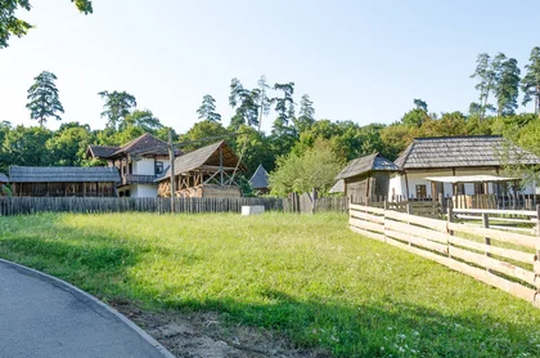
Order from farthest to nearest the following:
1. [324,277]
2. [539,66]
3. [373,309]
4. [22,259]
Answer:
1. [539,66]
2. [22,259]
3. [324,277]
4. [373,309]

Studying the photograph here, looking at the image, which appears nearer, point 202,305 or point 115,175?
point 202,305

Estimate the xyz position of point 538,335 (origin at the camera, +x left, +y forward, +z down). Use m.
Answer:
(-3.52, 5.73, 2.06)

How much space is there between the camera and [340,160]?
5244 centimetres

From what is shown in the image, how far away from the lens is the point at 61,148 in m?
59.6

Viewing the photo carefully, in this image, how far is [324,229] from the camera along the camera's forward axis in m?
16.5

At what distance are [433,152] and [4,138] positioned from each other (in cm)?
6220

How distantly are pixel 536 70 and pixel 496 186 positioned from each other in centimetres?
6087

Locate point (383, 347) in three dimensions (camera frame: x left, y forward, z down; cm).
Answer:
(-135, 507, 201)

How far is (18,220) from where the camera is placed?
18848 mm

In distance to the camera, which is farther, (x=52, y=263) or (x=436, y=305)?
(x=52, y=263)

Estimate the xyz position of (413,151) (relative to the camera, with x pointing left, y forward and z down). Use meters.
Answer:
(-11.49, 34.40, -2.22)

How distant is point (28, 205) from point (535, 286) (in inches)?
1033

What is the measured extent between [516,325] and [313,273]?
11.8 ft

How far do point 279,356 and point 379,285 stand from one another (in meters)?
3.56

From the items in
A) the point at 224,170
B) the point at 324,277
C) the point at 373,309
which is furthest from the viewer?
the point at 224,170

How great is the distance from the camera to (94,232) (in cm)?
1357

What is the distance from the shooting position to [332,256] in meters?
10.4

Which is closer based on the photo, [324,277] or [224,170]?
[324,277]

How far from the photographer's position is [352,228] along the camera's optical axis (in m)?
17.1

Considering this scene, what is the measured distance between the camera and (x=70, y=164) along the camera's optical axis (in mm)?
58010

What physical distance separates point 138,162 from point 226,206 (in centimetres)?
2067

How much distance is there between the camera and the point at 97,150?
163 feet
